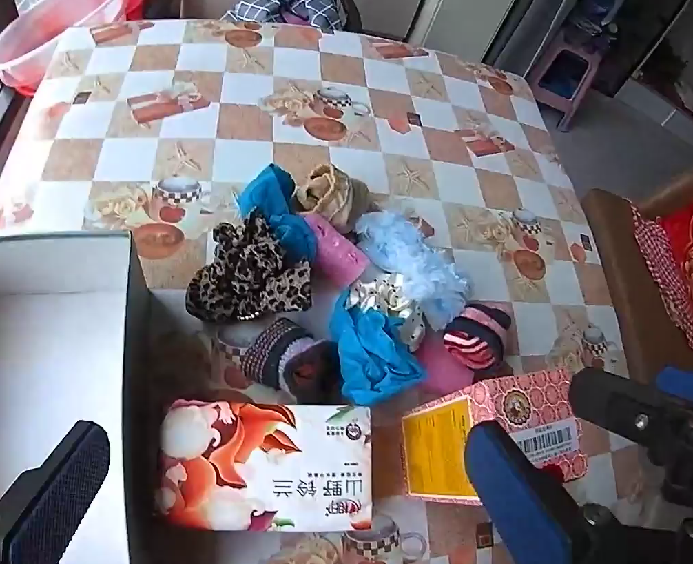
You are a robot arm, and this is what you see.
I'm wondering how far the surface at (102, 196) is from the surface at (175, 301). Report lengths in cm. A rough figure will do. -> 15 cm
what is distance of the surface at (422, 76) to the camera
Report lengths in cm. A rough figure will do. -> 59 cm
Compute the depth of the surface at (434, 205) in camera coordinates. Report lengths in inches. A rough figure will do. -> 19 in
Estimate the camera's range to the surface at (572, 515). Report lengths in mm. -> 69 mm
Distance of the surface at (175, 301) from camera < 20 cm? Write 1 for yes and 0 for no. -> 0
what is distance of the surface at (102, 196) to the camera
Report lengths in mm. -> 381 mm
